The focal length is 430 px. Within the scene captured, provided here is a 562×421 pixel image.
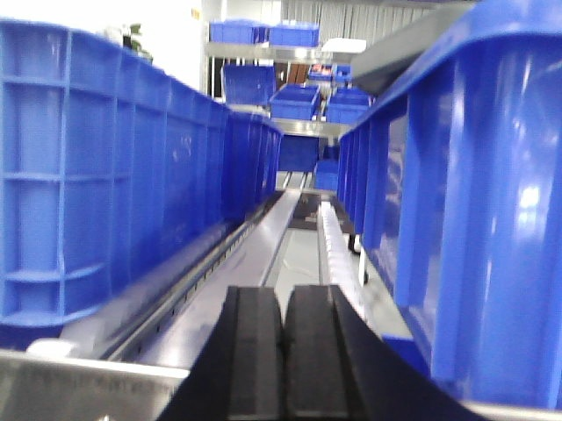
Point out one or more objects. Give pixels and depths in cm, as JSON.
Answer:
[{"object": "roller track", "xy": [338, 254], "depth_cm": 47.2}]

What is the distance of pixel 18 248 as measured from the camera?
0.809 feet

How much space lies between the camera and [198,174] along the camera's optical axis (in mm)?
496

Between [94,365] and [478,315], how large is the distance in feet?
0.59

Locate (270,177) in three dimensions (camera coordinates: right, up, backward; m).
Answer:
(-0.019, 0.041, -0.914)

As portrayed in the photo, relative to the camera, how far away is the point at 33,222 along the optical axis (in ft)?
0.80

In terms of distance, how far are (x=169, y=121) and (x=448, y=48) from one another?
25.6cm

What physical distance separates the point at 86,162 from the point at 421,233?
0.20m

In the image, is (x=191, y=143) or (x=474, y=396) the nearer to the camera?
(x=474, y=396)

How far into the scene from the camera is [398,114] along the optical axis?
1.086ft

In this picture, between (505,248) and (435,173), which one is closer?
(505,248)

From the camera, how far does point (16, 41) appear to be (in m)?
0.23

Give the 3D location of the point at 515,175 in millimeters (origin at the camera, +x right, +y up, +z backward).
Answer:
(91, 8, -169)

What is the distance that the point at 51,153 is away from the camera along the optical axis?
0.785ft

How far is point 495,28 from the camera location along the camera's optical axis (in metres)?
0.15

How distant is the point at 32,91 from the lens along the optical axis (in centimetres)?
23.3

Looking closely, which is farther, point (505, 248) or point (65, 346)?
point (65, 346)

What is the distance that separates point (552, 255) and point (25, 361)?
24.3 cm
